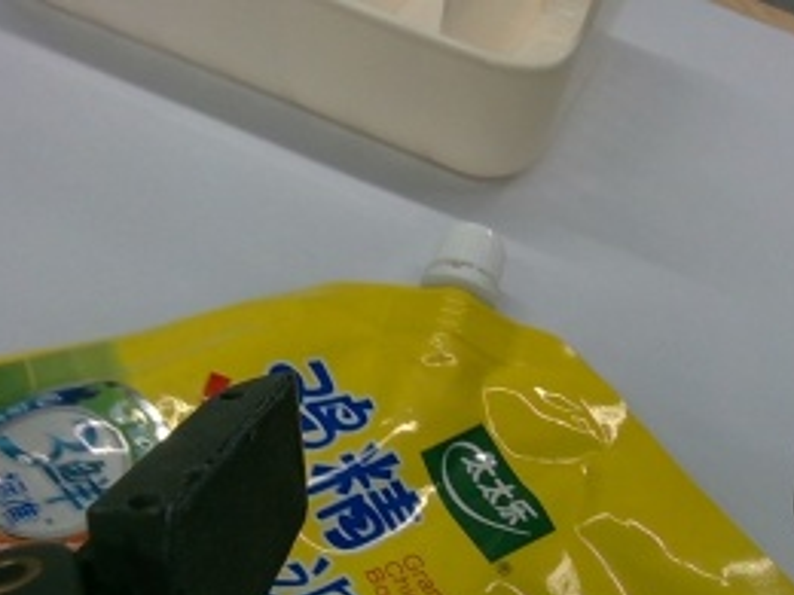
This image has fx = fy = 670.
Guess how far the white cap is from the lens. Use centimeters. Roughly is fine.
around 18 cm
